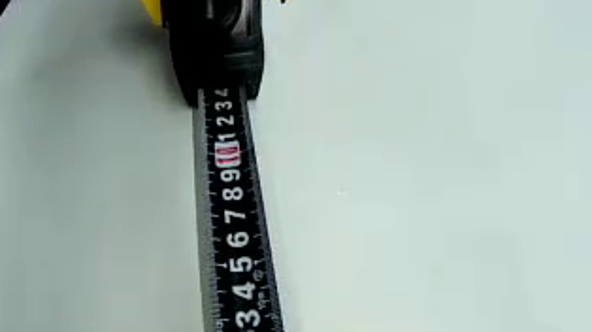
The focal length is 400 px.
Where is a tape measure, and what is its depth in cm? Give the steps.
Location: (234, 238)
Edge pixels: (202, 256), (267, 245)
Span in pixels = √((267 − 202)² + (256 − 245)²) = 66 px
Actual span ≈ 2.4 cm
Depth = focal length × actual span ÷ span in pixels = 400 × 2.4 ÷ 66 = 14.5 cm
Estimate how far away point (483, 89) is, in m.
0.203
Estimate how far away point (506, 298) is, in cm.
13.5
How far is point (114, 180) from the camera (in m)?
0.179
